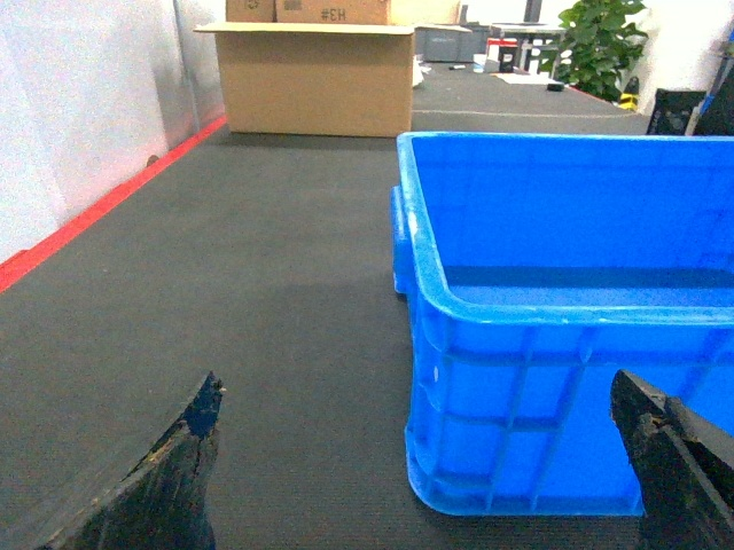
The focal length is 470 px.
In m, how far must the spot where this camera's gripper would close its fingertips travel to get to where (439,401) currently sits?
0.162

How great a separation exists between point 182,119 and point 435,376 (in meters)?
1.100

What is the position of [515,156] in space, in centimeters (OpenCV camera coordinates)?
(14.6, -13.5, 48.6)

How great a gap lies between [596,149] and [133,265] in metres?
0.561

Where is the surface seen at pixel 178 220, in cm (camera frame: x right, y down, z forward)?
(-30.5, -9.9, 71.1)

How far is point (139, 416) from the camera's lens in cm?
37.0

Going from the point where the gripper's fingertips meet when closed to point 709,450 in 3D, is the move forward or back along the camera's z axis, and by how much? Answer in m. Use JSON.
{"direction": "back", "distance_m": 0.027}

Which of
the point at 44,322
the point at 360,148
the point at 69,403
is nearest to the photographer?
the point at 69,403

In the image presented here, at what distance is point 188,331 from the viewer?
1.530 feet

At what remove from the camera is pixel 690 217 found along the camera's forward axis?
1.707 ft

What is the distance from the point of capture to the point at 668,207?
514mm

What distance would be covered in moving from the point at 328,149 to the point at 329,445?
814mm

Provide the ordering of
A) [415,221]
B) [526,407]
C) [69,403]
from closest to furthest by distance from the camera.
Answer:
1. [526,407]
2. [415,221]
3. [69,403]

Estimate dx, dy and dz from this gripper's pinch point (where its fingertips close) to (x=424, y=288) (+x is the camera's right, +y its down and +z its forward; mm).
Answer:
(15, -21, 126)

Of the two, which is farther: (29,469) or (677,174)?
(677,174)

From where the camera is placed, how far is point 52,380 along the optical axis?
15.94 inches

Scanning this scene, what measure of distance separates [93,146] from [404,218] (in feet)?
2.340

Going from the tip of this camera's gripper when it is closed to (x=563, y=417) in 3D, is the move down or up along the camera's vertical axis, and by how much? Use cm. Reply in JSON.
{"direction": "down", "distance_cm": 4.8}

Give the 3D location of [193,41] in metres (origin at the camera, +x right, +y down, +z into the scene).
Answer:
(-0.460, -0.612, 1.157)

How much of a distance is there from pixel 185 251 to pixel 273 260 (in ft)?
0.418

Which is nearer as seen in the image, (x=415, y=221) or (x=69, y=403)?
(x=415, y=221)

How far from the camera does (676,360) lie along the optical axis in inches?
8.84

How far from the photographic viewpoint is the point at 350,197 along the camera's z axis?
31.24 inches

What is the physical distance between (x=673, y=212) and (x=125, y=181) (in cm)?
89.6

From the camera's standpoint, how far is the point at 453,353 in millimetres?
224

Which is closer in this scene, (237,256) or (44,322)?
(44,322)

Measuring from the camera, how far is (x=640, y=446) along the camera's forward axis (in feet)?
0.298
